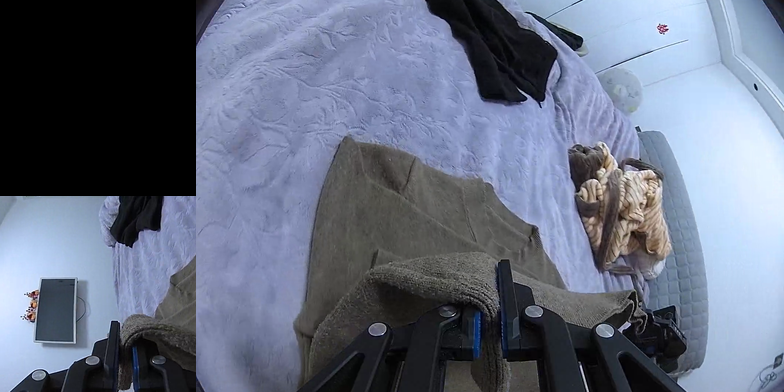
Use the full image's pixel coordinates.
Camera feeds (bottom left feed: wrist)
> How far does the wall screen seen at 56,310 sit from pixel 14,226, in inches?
58.6 in
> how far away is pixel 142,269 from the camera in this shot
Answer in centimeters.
60.2 cm
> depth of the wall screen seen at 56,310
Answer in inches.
67.3 in
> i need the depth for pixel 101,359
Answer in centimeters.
8.7 cm
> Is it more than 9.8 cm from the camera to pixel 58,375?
no
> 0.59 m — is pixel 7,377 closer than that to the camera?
no
